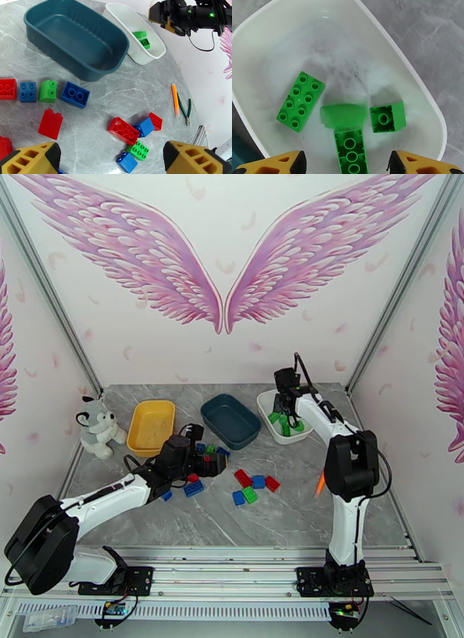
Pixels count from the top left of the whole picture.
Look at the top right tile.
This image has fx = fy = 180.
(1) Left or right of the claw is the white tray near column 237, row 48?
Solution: Left
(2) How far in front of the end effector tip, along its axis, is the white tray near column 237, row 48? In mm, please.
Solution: 100 mm
